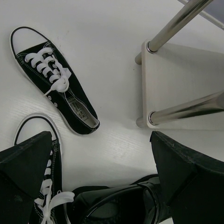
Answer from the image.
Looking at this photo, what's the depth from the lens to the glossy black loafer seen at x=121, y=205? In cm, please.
35.7
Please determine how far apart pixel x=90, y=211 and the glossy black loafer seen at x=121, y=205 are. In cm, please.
9.1
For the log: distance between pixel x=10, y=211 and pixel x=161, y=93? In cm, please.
35.6
